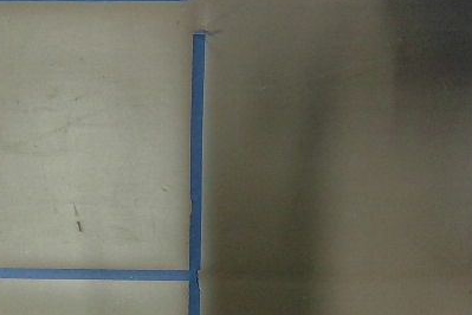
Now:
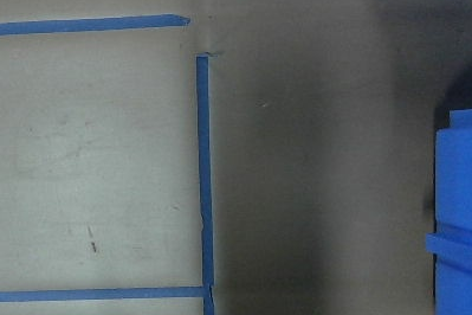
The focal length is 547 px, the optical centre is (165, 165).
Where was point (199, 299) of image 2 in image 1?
[184, 282]
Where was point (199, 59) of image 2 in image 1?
[196, 37]
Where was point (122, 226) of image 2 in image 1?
[109, 206]
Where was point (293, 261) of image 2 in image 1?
[283, 249]
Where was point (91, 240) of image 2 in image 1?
[77, 219]
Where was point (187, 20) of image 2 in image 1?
out of view
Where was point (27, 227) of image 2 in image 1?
[12, 203]
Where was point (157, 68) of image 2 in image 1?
[153, 44]
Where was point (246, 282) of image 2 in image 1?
[233, 268]
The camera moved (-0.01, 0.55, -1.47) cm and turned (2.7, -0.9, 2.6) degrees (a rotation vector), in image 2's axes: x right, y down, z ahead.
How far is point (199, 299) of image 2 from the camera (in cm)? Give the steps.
In image 1: (184, 282)
Lens distortion: small
With the camera's turn undone = (184, 282) rotated by (-2.7, 0.9, -2.6) degrees = (199, 308)
Parallax in y = 308 - 299 = 9 px, too small to triangulate
Depth by eye ≈ 49.7 cm
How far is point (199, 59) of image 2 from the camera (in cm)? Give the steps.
In image 1: (196, 37)
Lens distortion: small
With the camera's turn undone = (196, 37) rotated by (-2.7, 0.9, -2.6) degrees = (199, 62)
Parallax in y = 62 - 59 = 3 px, too small to triangulate
Depth by eye ≈ 46.3 cm
